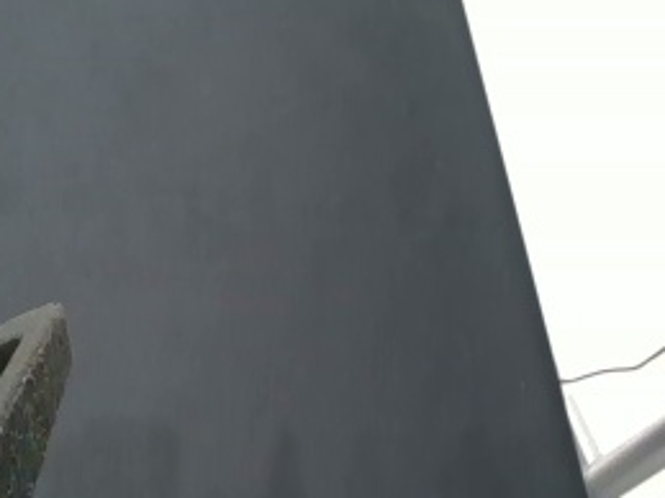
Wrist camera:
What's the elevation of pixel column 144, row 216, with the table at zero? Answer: 0.0 inches
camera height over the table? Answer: 15.8 inches
